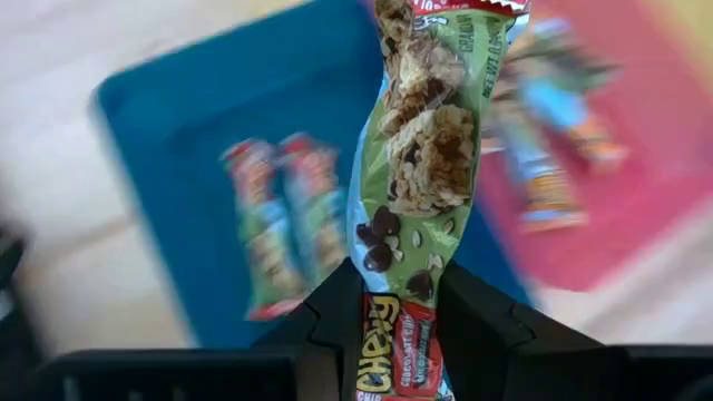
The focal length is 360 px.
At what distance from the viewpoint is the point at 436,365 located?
0.09 meters

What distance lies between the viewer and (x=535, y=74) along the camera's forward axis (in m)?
0.28

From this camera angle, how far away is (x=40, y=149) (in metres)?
0.26

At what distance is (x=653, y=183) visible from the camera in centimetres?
29.0

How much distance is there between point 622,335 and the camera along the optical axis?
270 mm

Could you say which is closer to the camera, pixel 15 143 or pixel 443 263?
pixel 443 263

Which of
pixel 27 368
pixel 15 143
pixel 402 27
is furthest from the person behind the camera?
pixel 15 143

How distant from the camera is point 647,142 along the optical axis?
0.29 meters

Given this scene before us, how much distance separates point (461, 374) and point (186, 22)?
32.6 cm

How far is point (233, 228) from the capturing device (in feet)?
0.83

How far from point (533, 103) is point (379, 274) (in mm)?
248

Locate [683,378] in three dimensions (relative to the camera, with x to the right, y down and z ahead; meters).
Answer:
(0.032, 0.017, 0.036)

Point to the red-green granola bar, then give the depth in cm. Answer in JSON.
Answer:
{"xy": [429, 167], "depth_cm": 8.2}

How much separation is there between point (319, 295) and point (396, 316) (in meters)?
0.02

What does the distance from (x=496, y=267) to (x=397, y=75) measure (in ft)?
0.56

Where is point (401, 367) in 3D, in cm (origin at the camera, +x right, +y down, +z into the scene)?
(1.1, 4.3, 9.5)

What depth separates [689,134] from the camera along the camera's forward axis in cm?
29.1

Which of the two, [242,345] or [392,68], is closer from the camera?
[392,68]
